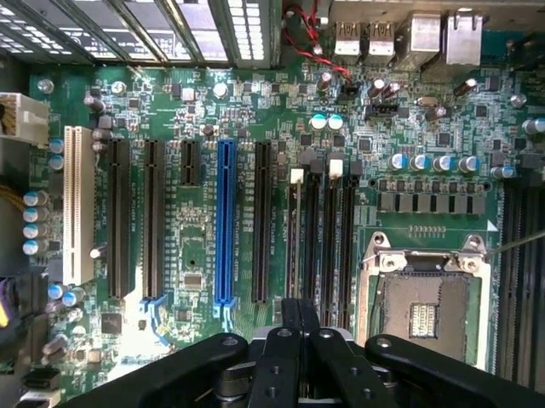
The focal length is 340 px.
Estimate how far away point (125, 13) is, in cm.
13.6
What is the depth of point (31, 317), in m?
0.178
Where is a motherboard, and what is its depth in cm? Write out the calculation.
Position in the image: (215, 195)
Edge pixels: (34, 233), (502, 221)
Size in the image = sqrt((502 - 34)**2 + (233 - 221)**2) = 468 px
Actual size ~ 26.6 cm
Depth = focal length * actual size / size in the image = 340 * 26.6 / 468 = 19.3 cm
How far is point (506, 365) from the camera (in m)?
0.195
